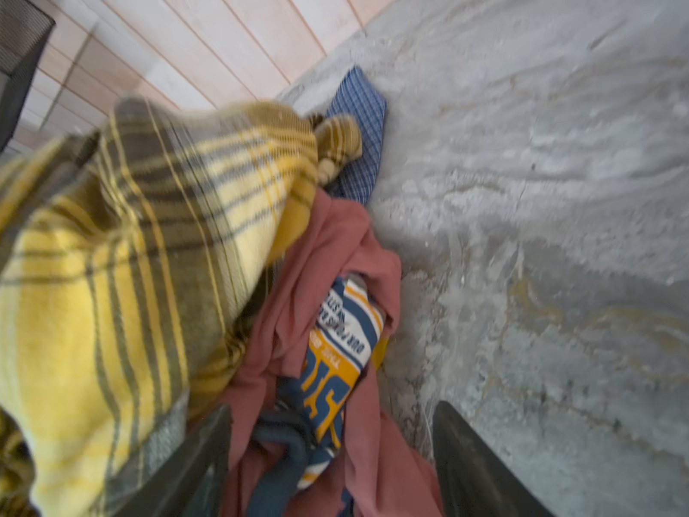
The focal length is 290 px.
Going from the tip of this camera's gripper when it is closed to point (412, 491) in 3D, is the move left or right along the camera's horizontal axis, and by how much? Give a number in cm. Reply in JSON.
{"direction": "right", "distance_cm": 3.9}

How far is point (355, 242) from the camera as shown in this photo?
0.195m

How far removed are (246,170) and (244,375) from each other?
96mm

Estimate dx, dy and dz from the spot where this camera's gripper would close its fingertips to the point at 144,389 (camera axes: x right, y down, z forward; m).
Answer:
(-0.069, -0.003, 0.009)

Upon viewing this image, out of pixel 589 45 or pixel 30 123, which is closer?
pixel 589 45

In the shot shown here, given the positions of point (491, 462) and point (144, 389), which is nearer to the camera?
point (491, 462)

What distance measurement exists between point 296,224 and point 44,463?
0.128m

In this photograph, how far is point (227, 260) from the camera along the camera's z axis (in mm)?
119

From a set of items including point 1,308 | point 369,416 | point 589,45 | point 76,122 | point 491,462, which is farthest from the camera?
point 76,122

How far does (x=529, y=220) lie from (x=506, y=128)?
0.238 feet

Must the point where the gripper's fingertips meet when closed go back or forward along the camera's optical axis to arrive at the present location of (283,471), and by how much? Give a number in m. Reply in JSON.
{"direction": "forward", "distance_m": 0.039}

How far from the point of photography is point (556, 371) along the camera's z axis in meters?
0.152

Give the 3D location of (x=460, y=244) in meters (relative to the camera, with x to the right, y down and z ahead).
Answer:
(0.079, -0.009, 0.203)

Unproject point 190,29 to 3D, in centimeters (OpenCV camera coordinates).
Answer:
(-23.1, -32.0, 41.3)

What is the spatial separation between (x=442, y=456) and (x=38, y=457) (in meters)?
0.141

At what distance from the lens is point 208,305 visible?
4.51 inches

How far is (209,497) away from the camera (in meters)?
0.066

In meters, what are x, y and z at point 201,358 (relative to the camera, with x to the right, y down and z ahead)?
(-0.058, 0.038, 0.115)

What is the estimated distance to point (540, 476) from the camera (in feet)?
0.467

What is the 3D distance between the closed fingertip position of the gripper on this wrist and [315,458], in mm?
69

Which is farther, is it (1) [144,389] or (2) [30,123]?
(2) [30,123]

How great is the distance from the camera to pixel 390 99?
0.977ft

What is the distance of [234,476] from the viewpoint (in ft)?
0.266

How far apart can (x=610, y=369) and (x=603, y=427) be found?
0.96 inches

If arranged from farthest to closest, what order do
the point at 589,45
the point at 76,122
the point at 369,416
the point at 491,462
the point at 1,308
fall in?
the point at 76,122 > the point at 589,45 > the point at 369,416 > the point at 1,308 > the point at 491,462

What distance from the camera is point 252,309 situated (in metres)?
0.159

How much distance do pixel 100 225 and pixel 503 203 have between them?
224 millimetres
